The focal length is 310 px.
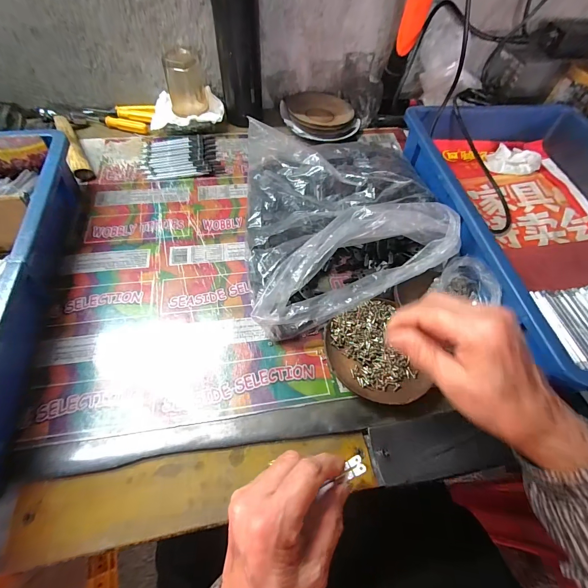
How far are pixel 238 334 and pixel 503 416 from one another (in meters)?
0.244

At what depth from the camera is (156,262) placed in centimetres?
38.8

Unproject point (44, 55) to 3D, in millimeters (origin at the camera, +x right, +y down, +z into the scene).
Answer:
(-369, -353, 465)

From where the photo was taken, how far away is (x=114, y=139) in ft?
1.666

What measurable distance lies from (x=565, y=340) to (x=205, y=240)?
423mm

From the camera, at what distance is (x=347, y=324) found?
33.4 cm

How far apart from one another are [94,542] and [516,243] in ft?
1.854

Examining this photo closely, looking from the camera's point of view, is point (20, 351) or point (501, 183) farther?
point (501, 183)

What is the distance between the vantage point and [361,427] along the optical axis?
0.293 metres

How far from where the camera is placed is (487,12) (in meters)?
0.532

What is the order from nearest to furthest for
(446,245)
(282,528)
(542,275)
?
(282,528) < (446,245) < (542,275)

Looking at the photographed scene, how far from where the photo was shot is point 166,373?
0.312m

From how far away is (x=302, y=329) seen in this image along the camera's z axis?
331 millimetres

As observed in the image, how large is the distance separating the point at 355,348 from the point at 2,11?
634mm

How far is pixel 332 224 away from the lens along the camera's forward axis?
0.354 m

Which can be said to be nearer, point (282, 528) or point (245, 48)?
point (282, 528)

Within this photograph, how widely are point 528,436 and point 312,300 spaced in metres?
0.205

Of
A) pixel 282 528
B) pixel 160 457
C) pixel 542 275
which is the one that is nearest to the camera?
pixel 282 528

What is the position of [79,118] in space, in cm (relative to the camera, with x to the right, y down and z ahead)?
(-34.6, -28.3, 50.9)

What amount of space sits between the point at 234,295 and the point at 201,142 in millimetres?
291

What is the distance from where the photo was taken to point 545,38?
0.541 metres

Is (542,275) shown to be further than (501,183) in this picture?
No

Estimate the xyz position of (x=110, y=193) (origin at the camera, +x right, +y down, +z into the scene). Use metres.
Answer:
(-0.260, -0.142, 0.445)
